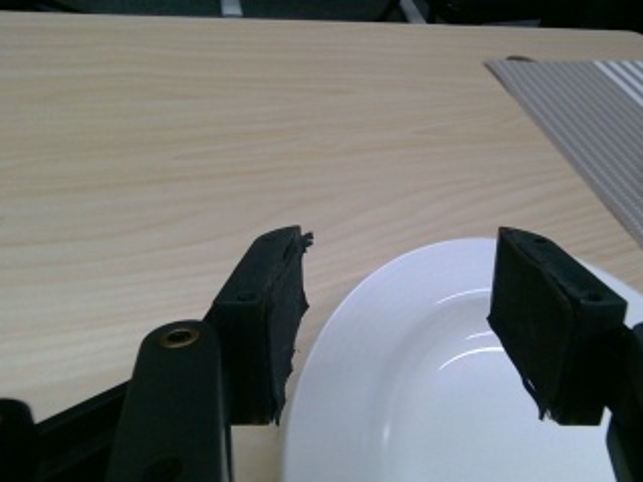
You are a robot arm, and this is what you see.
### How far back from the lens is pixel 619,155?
35.9 centimeters

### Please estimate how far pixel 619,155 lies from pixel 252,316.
40.6 centimeters

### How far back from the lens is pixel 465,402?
19.6 centimeters

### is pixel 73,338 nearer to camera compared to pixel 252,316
no

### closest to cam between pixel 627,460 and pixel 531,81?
pixel 627,460

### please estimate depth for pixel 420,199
29.3 centimeters

